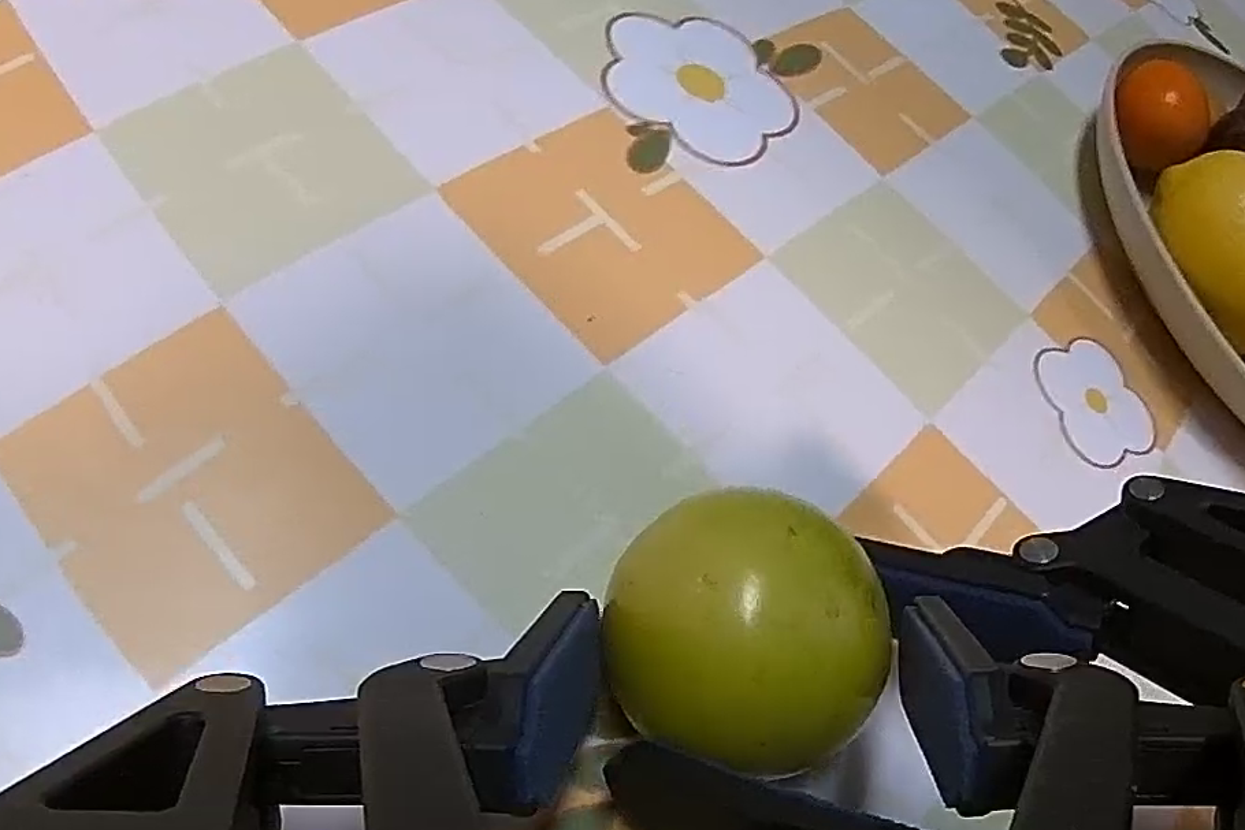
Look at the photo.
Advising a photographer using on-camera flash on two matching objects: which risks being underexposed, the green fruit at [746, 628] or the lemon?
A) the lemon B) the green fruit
A
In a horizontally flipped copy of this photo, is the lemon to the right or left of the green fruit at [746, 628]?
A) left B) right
A
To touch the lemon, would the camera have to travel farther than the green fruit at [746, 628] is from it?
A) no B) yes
B
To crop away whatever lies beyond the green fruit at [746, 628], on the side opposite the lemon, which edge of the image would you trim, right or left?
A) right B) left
B
